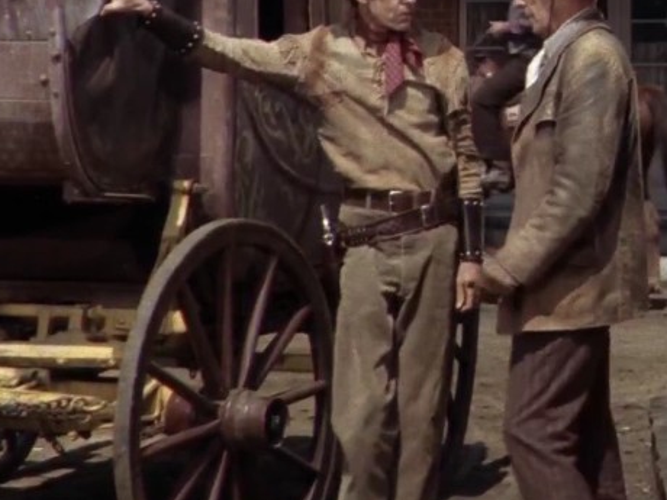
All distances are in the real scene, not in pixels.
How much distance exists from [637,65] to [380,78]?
12.2 meters

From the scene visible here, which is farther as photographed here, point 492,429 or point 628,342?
point 628,342

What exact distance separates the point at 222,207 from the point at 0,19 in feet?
3.46

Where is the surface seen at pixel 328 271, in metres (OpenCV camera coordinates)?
(-0.02, 0.08, 7.78)

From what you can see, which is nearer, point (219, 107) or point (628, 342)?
point (219, 107)

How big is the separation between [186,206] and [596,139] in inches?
70.4

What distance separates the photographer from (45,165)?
629 centimetres

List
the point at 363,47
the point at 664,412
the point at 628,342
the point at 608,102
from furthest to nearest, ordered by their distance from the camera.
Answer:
1. the point at 628,342
2. the point at 664,412
3. the point at 363,47
4. the point at 608,102

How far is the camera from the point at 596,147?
5259 millimetres

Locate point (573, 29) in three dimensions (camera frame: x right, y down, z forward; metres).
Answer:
(0.58, -0.53, 5.36)

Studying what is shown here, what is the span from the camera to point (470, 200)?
631cm

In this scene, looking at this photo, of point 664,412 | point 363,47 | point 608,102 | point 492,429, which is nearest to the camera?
point 608,102

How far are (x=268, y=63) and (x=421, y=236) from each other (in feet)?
2.19

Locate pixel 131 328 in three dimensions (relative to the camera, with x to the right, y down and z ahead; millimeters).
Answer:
(-604, 234, 6652)

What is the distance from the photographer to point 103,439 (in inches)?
385

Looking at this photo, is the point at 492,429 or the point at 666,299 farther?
the point at 666,299

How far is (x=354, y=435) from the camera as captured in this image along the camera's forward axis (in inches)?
241

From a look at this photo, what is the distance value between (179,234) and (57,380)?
0.56m

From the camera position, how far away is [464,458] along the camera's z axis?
29.7 feet

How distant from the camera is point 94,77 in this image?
6.26m

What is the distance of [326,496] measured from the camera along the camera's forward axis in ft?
22.4

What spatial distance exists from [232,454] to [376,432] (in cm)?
50

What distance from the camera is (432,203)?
20.5 feet
